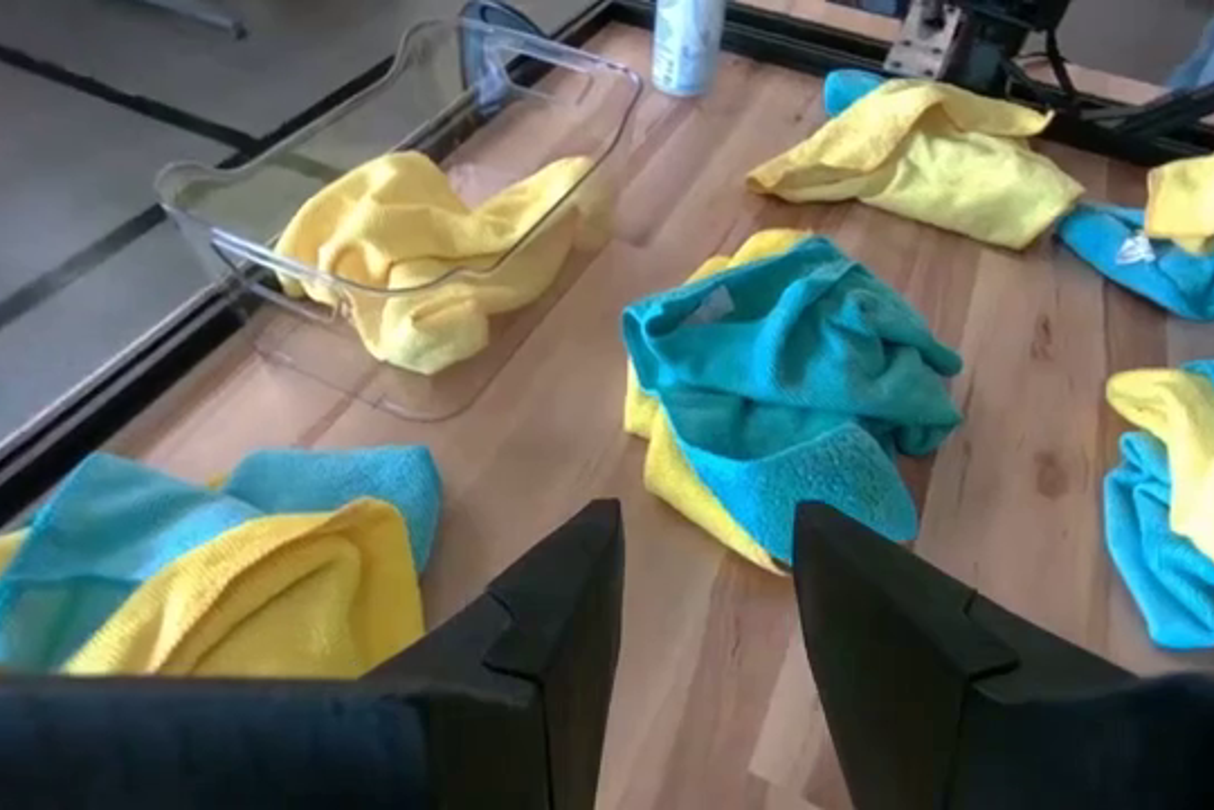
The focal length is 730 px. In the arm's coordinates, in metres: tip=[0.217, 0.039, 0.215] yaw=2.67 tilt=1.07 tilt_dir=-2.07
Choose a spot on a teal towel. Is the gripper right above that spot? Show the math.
Teal towel: at (792, 361)
Spot straight below the gripper: below the image
Gap right in the image ≈ 0.072 m
Gap up in the image ≈ 0.211 m
Image right, in the arm's axes = (cos(yaw), sin(yaw)) = (cos(2.67), sin(2.67)) = (-0.891, 0.454)
Image up, in the arm's axes = (-sin(yaw), cos(yaw)) = (-0.454, -0.891)
Move = gap right × image right + gap up × image up = 0.072 × (-0.891, 0.454) + 0.211 × (-0.454, -0.891) = (-0.160, -0.155) m
Goal = tip + move = (0.217, 0.039) + (-0.160, -0.155) = (0.057, -0.116) m
Distance to move = √((-0.160)² + (-0.155)²) = 0.223 m
Lined up (within 0.02 m)? 0.223 ≥ 0.02, so no
